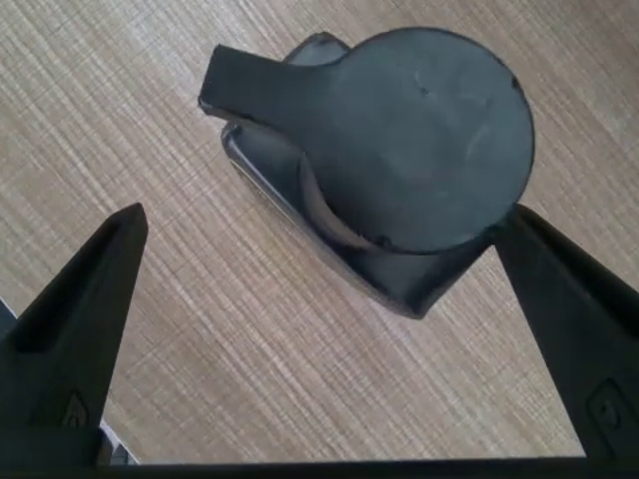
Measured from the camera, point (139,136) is 18.6 cm away.
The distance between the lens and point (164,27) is 18.9 cm.
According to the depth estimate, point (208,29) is 19.1 cm from the camera.
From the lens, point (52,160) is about 18.1 cm away.
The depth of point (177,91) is 18.8 cm.
